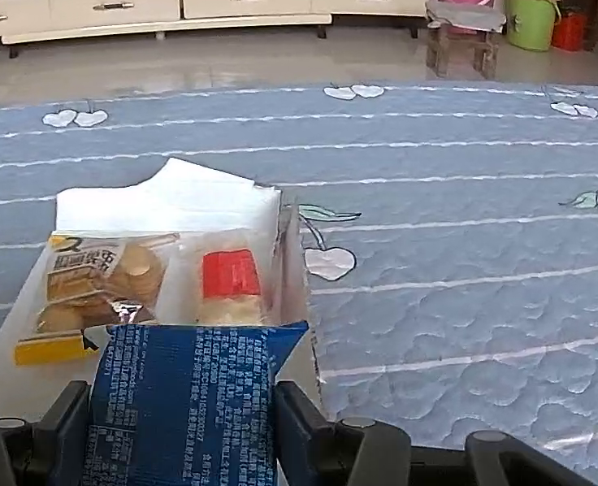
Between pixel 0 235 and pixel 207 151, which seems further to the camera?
pixel 207 151

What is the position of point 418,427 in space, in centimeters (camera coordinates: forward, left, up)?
(29.0, -6.2, -9.1)

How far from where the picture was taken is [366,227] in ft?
1.439

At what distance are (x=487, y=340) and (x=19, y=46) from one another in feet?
9.211

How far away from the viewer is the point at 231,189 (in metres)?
0.392

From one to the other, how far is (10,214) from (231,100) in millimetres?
279

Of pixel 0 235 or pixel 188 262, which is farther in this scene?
pixel 0 235

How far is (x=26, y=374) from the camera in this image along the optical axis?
0.295m

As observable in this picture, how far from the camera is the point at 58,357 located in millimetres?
279

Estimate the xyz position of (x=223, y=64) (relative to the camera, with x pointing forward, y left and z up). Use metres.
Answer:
(2.356, 0.288, 0.719)

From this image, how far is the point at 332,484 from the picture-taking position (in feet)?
0.322

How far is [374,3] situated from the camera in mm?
2619

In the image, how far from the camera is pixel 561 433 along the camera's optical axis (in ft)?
0.946

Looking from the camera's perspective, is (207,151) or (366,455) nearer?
(366,455)

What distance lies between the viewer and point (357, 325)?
1.154 ft

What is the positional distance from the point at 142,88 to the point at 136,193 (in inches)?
72.68

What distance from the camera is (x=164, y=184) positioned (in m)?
0.395

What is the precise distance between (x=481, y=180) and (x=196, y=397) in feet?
1.422

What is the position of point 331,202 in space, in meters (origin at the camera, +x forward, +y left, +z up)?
(0.466, -0.026, 0.031)

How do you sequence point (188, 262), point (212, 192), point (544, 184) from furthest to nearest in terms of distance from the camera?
point (544, 184) > point (212, 192) > point (188, 262)

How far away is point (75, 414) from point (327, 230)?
0.334 m

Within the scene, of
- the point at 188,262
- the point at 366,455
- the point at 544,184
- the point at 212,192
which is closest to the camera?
the point at 366,455

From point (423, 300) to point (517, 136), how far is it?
30.3 centimetres
